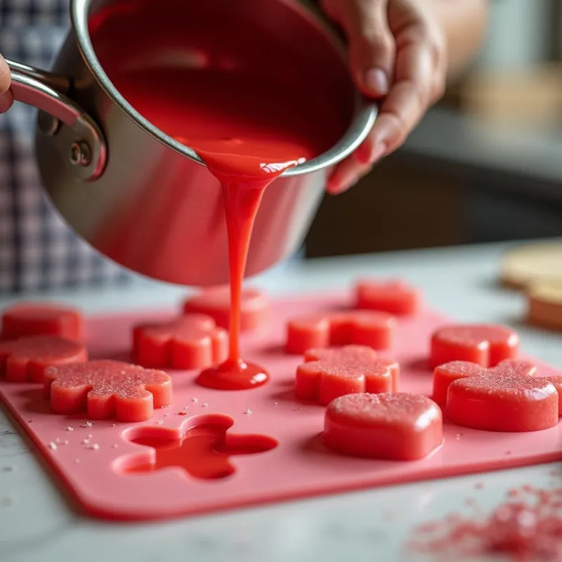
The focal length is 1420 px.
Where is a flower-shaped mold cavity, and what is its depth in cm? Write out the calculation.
Position in the image: (191, 447)
Edges: (115, 461), (277, 442)
Size in the image = sqrt((277 - 115)^2 + (461 - 442)^2) = 163 px
True size ≈ 6.7 cm
Distance = focal length * true size / size in the image = 1420 * 6.7 / 163 = 58.4 cm
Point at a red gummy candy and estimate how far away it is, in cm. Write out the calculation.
Position in the image: (107, 390)
Edges: (44, 387), (171, 394)
Size in the image = sqrt((171 - 44)^2 + (394 - 387)^2) = 127 px
True size ≈ 5.4 cm
Distance = focal length * true size / size in the image = 1420 * 5.4 / 127 = 60.4 cm
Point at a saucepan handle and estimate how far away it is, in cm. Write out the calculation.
Position in the image: (58, 114)
Edges: (10, 60), (102, 171)
Size in the image = sqrt((102 - 10)^2 + (171 - 60)^2) = 144 px
True size ≈ 6.2 cm
Distance = focal length * true size / size in the image = 1420 * 6.2 / 144 = 61.1 cm
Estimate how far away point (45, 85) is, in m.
0.60
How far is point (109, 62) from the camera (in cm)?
67.1
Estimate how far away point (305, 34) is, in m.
0.69
